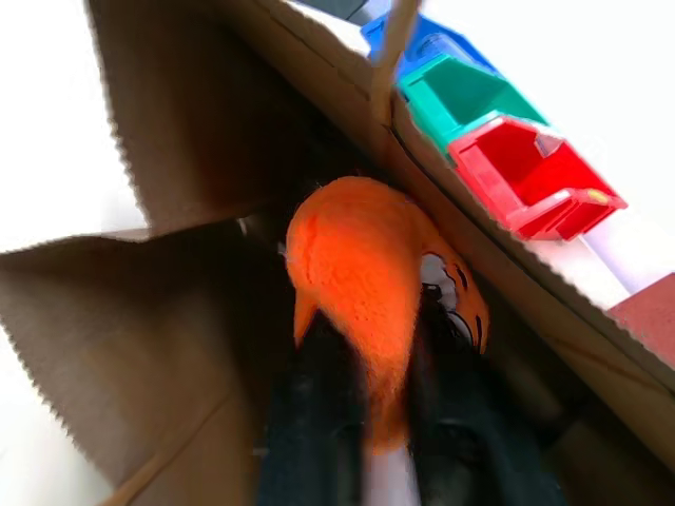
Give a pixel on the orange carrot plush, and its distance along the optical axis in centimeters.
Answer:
(369, 307), 6.3 centimeters

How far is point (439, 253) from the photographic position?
0.259 feet

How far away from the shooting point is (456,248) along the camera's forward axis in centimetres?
8.0

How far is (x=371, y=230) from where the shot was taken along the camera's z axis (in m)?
0.068

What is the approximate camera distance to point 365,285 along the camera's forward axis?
2.51 inches

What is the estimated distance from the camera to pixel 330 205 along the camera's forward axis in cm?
7.1

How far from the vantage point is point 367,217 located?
0.070 metres

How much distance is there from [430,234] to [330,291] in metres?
0.025

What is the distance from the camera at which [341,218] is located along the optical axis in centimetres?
6.9

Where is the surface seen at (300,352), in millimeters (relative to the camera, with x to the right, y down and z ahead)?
(-5, 15, 63)

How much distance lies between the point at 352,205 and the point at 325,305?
0.058 feet

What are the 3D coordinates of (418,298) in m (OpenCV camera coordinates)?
(0.014, 0.008, 0.068)

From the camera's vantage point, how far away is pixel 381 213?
0.072 metres

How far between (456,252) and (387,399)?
1.26 inches
